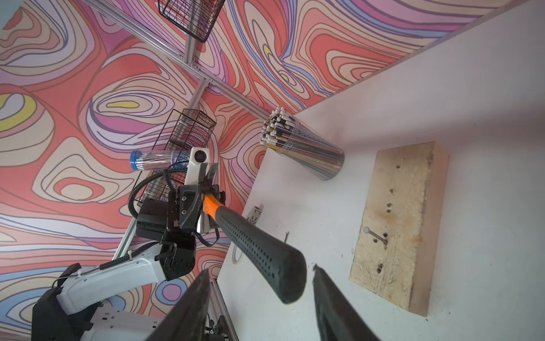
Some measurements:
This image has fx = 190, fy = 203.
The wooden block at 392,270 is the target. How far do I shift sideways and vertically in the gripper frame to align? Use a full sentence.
To line the gripper up with the wooden block at 392,270 in its own frame, it should move 161 millimetres right and 124 millimetres down.
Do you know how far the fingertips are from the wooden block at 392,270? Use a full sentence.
Measured from the fingertips, the wooden block at 392,270 is 227 millimetres away.
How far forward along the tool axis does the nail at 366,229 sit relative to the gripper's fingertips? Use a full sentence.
Counting only the direction the gripper points, the nail at 366,229 is ahead of the jaw tips by 157 millimetres.
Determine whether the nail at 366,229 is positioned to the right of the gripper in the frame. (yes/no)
Yes
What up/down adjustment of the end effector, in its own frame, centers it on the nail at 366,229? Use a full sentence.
The gripper's vertical error to the nail at 366,229, expressed in its own frame, is 112 millimetres down.
